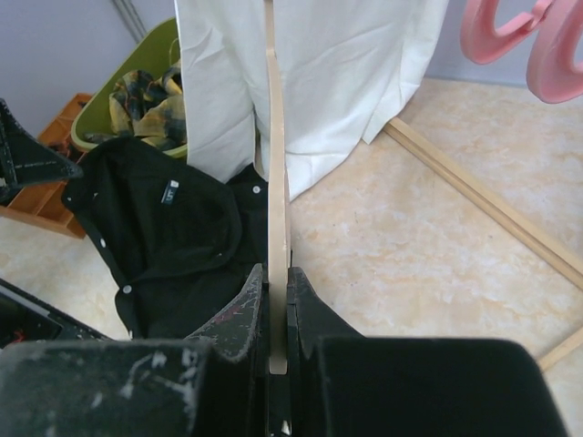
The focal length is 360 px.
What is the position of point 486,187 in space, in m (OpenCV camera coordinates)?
(0.319, -0.056, 0.578)

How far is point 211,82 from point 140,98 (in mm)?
226

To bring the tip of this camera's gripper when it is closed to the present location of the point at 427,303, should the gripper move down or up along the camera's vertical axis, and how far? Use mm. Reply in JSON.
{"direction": "down", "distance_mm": 95}

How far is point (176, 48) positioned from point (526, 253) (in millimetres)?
781

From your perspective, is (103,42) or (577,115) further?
(103,42)

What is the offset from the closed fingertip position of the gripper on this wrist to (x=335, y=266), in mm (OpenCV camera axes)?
(73, 50, 408)

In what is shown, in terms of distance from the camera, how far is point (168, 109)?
1.972 ft

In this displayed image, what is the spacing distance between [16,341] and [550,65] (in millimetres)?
755

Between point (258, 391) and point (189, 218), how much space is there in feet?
1.78

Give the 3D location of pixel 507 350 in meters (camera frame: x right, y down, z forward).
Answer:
(0.021, 0.012, 0.034)

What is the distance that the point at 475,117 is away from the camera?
0.66 metres

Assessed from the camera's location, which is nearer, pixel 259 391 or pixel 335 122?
pixel 259 391

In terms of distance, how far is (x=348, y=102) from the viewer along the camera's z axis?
0.64 meters

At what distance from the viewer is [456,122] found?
2.180ft

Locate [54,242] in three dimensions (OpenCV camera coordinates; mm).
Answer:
(-470, 42, 700)

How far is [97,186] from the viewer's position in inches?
19.91

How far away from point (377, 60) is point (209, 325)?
62.5cm

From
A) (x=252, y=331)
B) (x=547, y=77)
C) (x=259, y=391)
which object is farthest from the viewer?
(x=547, y=77)

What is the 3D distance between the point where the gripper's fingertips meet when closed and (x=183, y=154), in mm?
421

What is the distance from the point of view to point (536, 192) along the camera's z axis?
55.8cm

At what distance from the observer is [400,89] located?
25.11 inches

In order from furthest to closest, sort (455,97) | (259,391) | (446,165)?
(455,97) > (446,165) > (259,391)

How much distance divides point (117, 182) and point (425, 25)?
1.826ft

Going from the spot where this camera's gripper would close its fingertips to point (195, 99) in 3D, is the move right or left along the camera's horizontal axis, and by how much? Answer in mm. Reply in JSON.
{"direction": "left", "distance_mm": 123}

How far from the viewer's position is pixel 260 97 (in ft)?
1.86

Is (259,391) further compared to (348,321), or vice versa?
(348,321)

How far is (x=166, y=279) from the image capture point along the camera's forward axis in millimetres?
506
